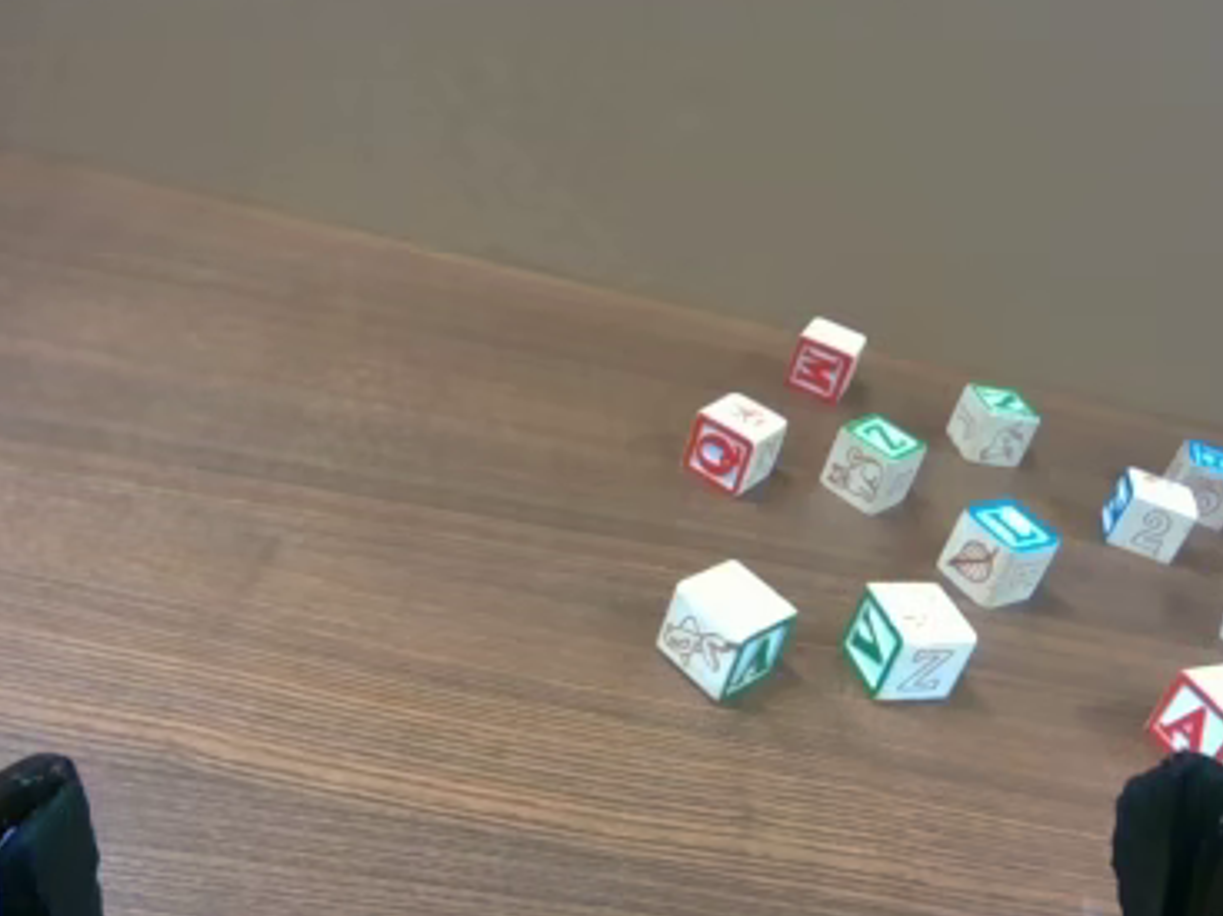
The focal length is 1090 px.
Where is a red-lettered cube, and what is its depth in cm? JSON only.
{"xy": [738, 431], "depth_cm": 45.2}
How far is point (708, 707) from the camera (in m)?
0.35
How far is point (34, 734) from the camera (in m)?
0.28
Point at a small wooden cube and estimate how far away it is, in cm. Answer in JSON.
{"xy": [731, 614], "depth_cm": 34.9}
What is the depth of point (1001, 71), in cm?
55.5
